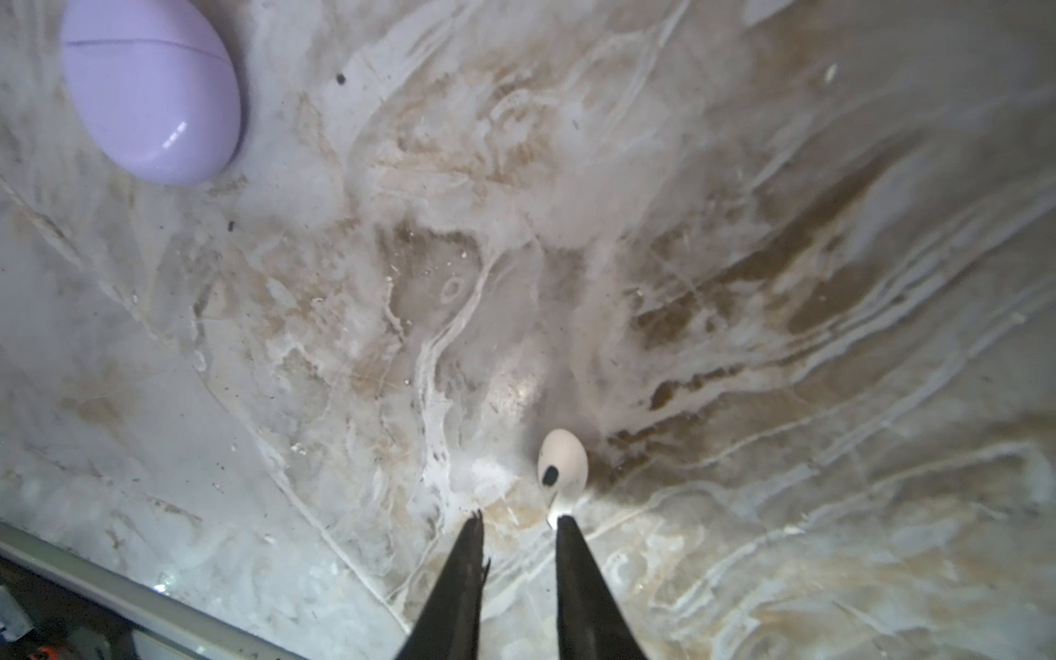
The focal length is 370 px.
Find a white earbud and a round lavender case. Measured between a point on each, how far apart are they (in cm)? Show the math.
White earbud: pixel (562, 455), depth: about 10.8 cm
Round lavender case: pixel (152, 83), depth: about 9.8 cm
Difference in the image plane: about 14.6 cm
Depth difference = 10.8 - 9.8 = 1.0 cm
Total distance = sqrt(difference in the image plane^2 + depth difference^2) = sqrt(14.6^2 + 1.0^2) = 14.6 cm
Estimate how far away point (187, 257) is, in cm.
13.5
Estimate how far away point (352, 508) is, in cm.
14.3
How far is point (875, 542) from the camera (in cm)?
9.5
